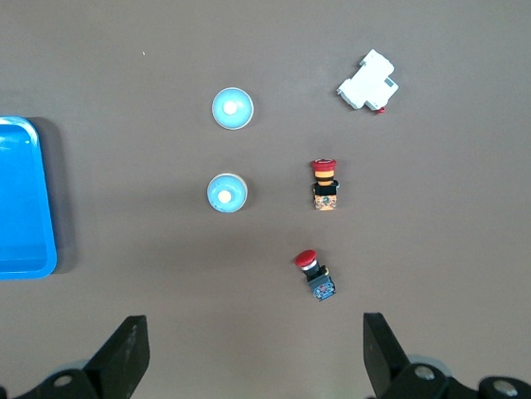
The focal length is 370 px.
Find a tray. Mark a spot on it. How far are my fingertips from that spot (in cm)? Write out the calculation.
Where the fingertips would meet: pixel (255, 320), depth ≈ 16.4 cm
Tray: pixel (15, 247), depth ≈ 62.1 cm
Ahead = object depth - fingertip depth = 62.1 - 16.4 = 45.7 cm
Right of the fingertips ≈ -44.1 cm
Down from the fingertips ≈ 4.4 cm
Total distance = sqrt(ahead^2 + right^2 + down^2) = sqrt(45.7^2 + (-44.1)^2 + 4.4^2) = 63.7 cm
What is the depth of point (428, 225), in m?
0.600
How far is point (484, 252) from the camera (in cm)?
60.6
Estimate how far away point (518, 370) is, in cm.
64.1
